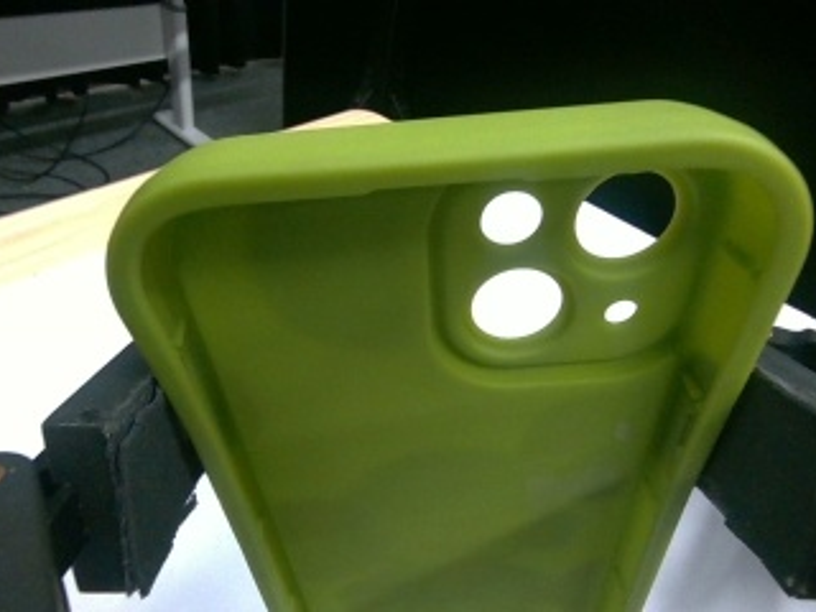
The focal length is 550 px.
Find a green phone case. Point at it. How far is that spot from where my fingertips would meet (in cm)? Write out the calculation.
Where the fingertips would meet: pixel (440, 337), depth ≈ 11.2 cm
Green phone case: pixel (462, 383), depth ≈ 8.1 cm
Forward = object depth − fingertip depth = 8.1 − 11.2 = -3.1 cm
Right of the fingertips ≈ 0.0 cm
Down from the fingertips ≈ 0.5 cm
Total distance = √(forward² + right² + down²) = √((-3.1)² + 0.0² + 0.5²) = 3.1 cm
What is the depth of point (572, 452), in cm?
8.8
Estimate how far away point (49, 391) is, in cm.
27.1
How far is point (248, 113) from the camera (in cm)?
199.2
